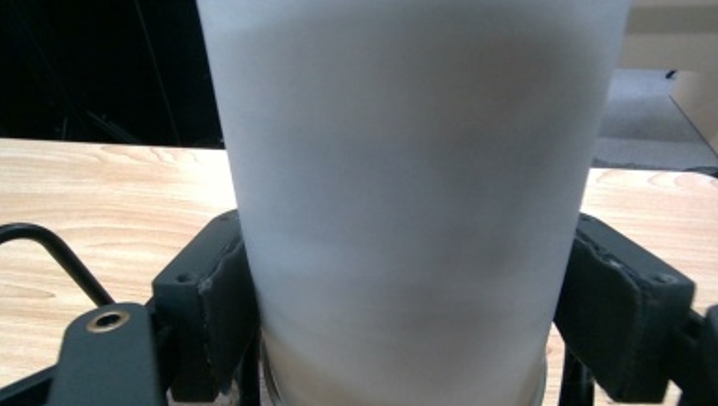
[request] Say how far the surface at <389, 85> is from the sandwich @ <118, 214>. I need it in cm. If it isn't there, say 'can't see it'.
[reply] can't see it
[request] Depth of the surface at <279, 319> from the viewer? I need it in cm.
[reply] ~7.1 cm
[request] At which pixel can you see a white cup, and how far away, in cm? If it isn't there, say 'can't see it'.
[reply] <402, 201>, 5.1 cm
